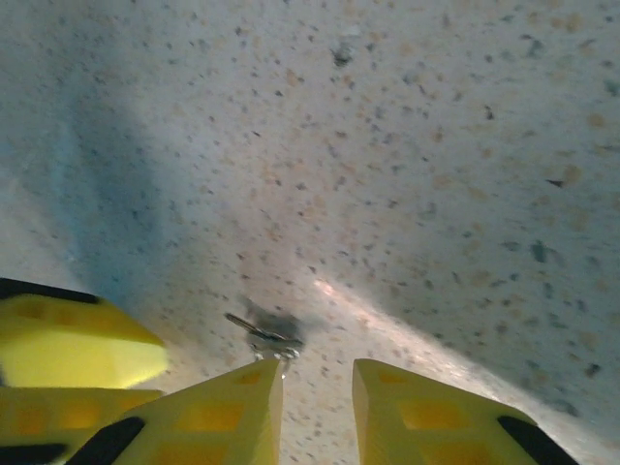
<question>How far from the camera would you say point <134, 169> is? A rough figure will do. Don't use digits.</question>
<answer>Sixteen centimetres</answer>
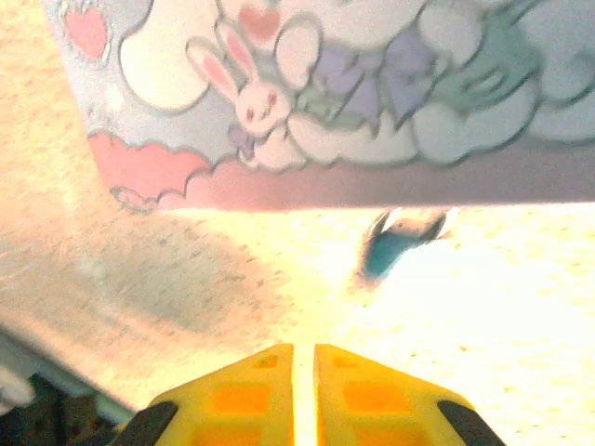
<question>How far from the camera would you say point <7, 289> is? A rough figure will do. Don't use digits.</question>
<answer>Thirty-eight centimetres</answer>
